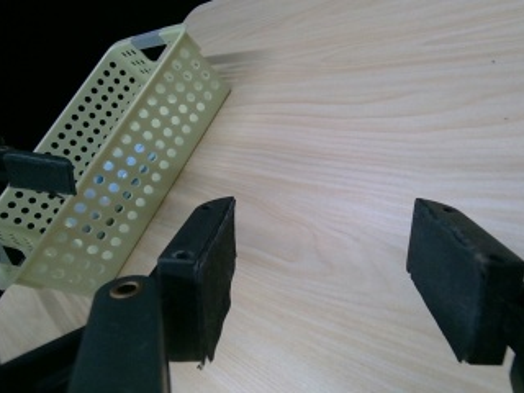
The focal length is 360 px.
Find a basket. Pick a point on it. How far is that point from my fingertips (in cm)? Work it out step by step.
Where the fingertips would meet: at (315, 217), depth ~ 11.2 cm
Basket: at (128, 130), depth ~ 33.4 cm
Forward = object depth - fingertip depth = 33.4 - 11.2 = 22.2 cm
Right of the fingertips ~ -15.8 cm
Down from the fingertips ~ -6.9 cm
Total distance = sqrt(forward**2 + right**2 + down**2) = sqrt(22.2**2 + (-15.8)**2 + (-6.9)**2) = 28.1 cm
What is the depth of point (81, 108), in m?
0.486
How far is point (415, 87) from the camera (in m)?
0.256
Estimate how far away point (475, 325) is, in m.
0.071
